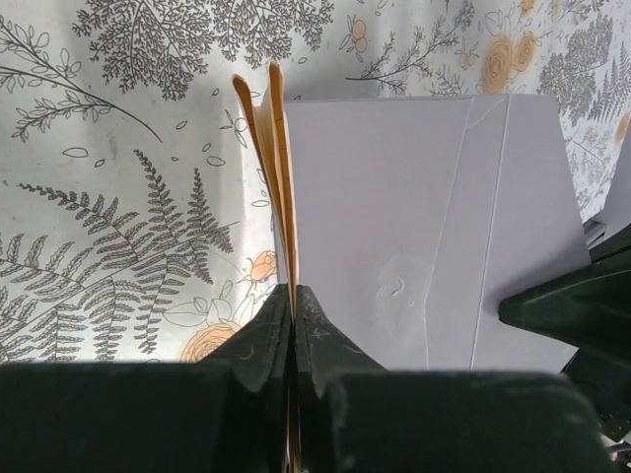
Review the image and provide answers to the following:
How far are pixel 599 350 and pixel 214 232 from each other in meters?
0.197

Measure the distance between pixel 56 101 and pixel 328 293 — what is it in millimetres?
128

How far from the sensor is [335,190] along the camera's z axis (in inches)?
7.21

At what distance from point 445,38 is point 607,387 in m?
0.363

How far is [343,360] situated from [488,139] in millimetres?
148

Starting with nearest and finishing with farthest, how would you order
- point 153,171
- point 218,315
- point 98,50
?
point 98,50 < point 153,171 < point 218,315

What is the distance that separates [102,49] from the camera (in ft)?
0.493

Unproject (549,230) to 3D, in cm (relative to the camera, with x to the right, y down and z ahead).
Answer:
(11.2, -0.3, 20.7)

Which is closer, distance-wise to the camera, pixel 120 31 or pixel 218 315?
pixel 120 31

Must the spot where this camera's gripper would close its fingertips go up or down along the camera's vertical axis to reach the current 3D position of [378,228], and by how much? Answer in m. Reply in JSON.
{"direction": "up", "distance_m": 0.024}

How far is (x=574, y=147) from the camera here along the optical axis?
1.592 feet

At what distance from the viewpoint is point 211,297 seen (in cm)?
22.0

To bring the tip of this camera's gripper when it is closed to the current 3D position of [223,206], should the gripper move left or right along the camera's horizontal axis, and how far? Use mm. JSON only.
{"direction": "left", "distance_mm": 37}

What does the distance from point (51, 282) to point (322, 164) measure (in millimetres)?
120

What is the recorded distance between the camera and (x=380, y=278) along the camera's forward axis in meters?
0.199

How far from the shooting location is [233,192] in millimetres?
208

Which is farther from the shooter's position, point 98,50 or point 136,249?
point 136,249

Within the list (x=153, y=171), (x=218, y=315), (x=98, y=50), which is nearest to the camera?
(x=98, y=50)

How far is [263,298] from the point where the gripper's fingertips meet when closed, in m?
0.100

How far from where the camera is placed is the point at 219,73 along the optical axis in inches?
7.21

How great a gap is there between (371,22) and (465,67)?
4.06 inches

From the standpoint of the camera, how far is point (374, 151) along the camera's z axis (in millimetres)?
185

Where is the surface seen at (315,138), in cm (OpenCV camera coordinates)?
(0.0, -4.1, 17.7)

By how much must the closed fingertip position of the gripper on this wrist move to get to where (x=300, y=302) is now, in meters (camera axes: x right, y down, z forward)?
(0.004, -0.001, -0.027)

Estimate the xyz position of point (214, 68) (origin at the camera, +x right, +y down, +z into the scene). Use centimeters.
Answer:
(-4.4, -7.2, 18.1)

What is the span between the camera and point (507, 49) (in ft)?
1.075
